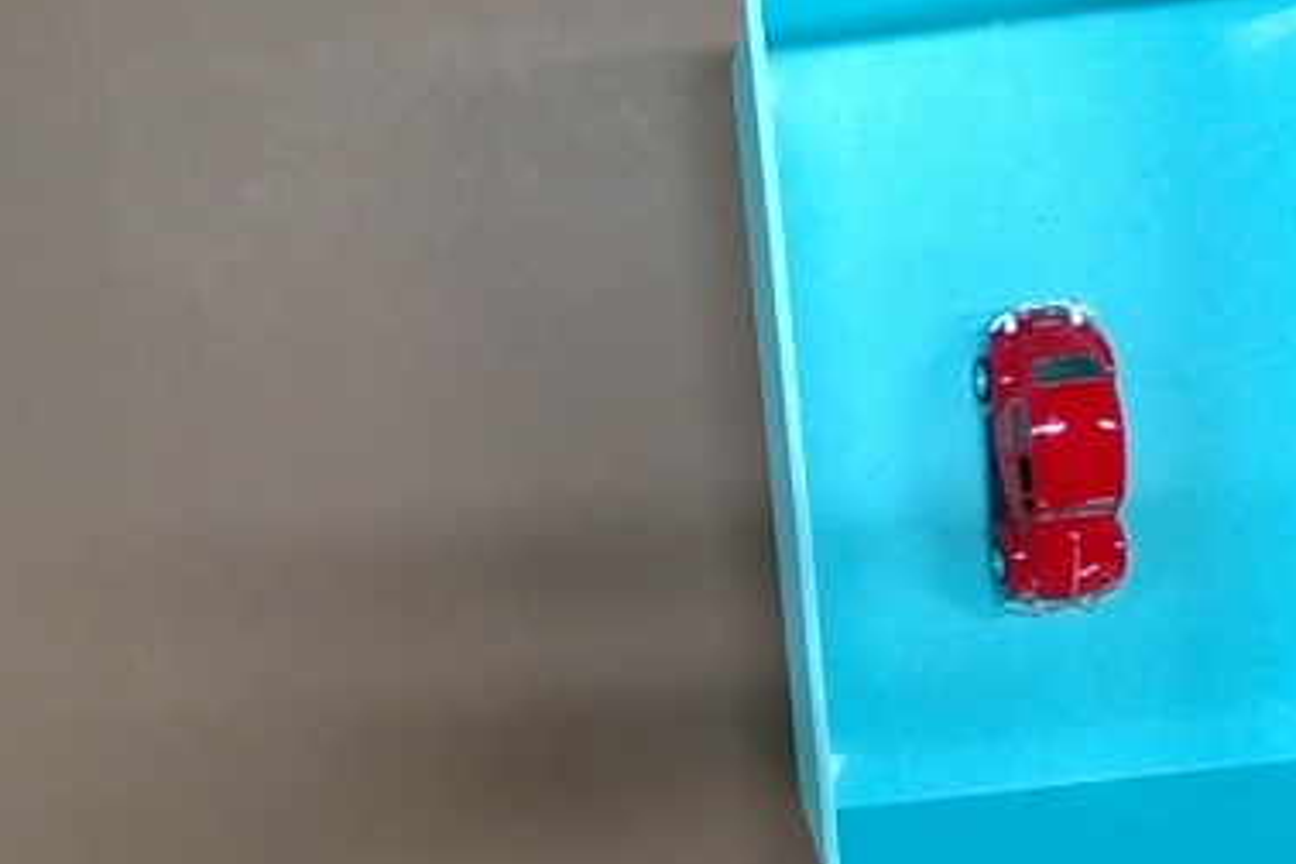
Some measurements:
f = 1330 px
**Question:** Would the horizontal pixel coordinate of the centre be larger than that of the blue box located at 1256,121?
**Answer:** No.

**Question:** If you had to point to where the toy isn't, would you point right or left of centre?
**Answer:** Left.

